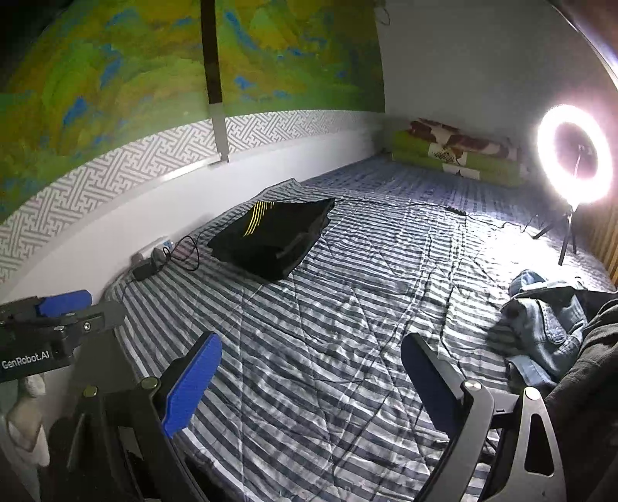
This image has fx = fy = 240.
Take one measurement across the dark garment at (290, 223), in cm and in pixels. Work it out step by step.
Physical size ~ 25.6 cm
Edges: (238, 266), (320, 200)
Size in pixels = sqrt((320 - 238)**2 + (266 - 200)**2) = 105 px
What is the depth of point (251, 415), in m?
0.253
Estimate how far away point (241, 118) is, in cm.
66.4
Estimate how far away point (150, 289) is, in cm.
49.4
